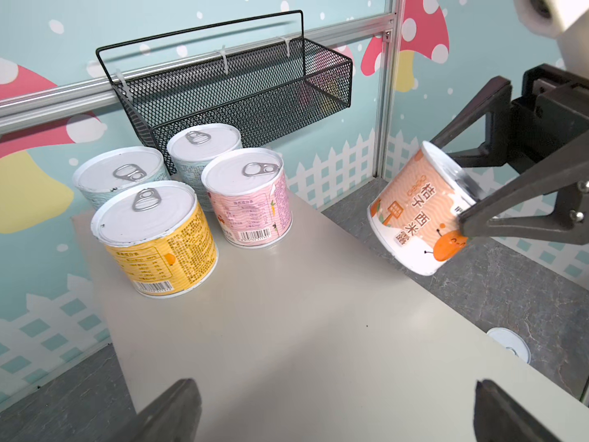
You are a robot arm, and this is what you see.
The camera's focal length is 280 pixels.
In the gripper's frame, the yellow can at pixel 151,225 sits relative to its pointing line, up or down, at 0.2 centimetres up.
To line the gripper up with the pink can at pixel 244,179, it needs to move 7.7 centimetres to the left.
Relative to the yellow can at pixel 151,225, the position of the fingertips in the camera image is lower.
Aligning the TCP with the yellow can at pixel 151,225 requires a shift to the left.
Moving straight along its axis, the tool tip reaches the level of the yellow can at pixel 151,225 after 13.2 centimetres.
